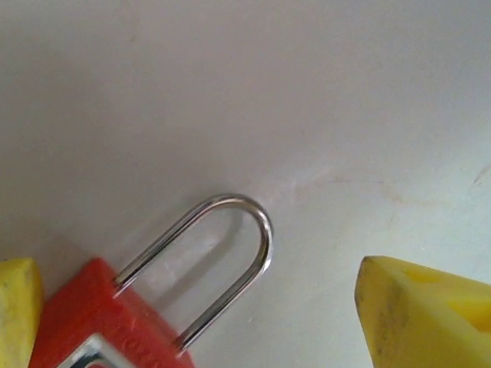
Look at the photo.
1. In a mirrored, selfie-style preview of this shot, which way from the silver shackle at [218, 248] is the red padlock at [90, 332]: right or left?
Right
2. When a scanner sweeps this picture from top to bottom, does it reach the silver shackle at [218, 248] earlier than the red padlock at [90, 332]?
Yes
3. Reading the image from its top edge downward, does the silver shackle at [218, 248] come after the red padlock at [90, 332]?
No
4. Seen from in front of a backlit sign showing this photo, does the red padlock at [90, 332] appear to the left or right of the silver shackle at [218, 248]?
Left
